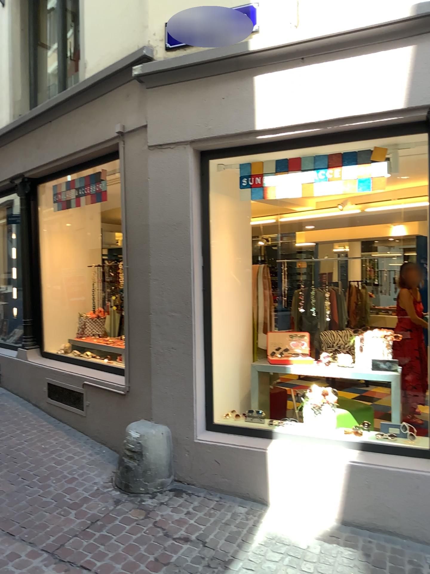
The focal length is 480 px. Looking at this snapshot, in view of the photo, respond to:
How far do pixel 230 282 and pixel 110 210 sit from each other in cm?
163

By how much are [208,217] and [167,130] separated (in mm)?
739

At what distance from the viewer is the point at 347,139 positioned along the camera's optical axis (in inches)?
133

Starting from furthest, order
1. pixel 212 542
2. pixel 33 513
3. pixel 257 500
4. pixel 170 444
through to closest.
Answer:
pixel 170 444, pixel 257 500, pixel 33 513, pixel 212 542

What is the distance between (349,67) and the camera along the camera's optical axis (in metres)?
3.15

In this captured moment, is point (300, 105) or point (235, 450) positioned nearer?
point (300, 105)

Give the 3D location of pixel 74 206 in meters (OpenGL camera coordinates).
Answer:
(-1.48, 0.82, -4.98)

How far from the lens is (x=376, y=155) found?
345 centimetres

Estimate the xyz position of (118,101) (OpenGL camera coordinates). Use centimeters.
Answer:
(-82, 156, -403)

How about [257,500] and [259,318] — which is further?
[259,318]

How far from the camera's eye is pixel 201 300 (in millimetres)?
3725

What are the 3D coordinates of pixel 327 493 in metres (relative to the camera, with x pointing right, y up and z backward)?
(0.77, -1.44, -3.30)

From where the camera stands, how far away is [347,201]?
3377 mm

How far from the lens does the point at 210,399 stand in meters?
3.85

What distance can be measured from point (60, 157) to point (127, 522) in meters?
3.43

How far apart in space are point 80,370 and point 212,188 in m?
2.29

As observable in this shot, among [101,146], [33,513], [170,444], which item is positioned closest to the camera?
[33,513]

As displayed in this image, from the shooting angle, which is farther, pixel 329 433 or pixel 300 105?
pixel 329 433

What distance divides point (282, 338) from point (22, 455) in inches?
97.1

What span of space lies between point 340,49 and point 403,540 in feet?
10.6

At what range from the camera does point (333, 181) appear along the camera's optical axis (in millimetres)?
3369

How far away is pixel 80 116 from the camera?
178 inches

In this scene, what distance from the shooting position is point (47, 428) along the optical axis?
4680 mm
